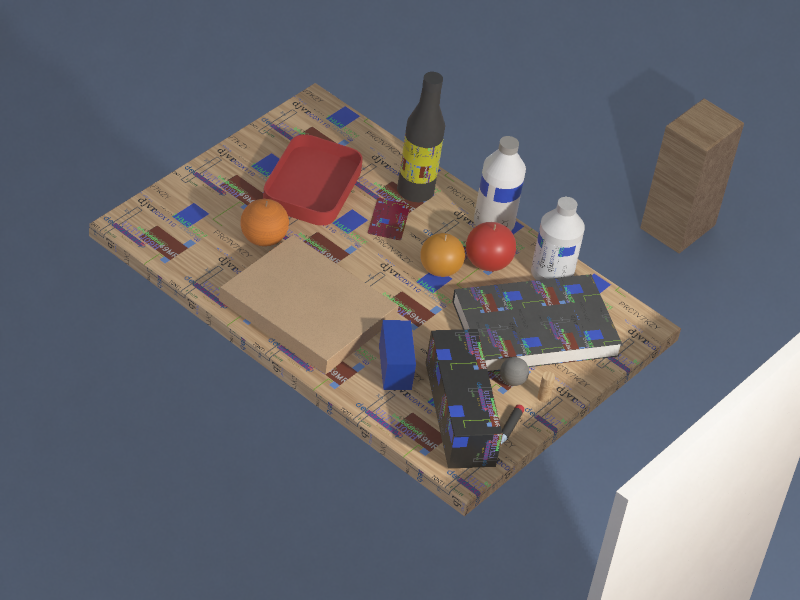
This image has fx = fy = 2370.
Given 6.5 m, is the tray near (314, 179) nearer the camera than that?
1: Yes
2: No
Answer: 1
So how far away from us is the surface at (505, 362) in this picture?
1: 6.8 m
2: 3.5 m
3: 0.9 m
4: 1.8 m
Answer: 2
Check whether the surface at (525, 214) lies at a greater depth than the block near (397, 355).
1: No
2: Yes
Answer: 2
